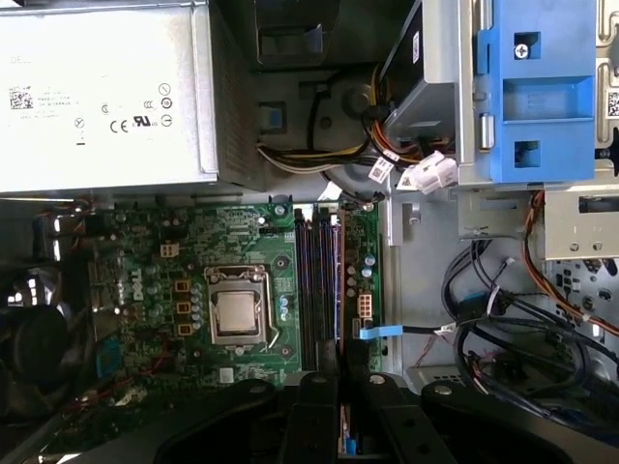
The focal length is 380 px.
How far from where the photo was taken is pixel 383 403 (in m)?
0.101

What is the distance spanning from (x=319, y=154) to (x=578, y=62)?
0.612ft

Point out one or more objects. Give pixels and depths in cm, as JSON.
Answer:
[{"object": "processor socket", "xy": [237, 320], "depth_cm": 31.6}, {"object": "blue drive clip", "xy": [527, 97], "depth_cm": 15.9}, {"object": "power supply", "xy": [98, 87], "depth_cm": 16.7}]

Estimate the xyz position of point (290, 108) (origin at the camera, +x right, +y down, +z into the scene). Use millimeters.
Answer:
(-16, -105, 316)

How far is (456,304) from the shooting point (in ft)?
1.088

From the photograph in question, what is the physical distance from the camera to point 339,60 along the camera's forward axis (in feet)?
0.951

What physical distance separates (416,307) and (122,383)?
263mm

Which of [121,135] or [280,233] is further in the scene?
[280,233]

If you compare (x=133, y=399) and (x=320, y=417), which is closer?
(x=320, y=417)

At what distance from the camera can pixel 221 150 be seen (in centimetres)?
17.7

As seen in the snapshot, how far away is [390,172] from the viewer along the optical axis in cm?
31.4

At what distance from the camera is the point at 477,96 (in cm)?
16.2

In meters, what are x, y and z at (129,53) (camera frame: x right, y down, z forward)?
(-0.079, -0.080, 0.166)

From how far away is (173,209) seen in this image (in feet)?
1.033

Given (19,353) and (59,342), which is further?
(59,342)

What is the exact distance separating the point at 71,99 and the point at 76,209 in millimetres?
137

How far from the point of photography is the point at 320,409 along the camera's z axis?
9.4 centimetres

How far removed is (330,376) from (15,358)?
18.5 centimetres
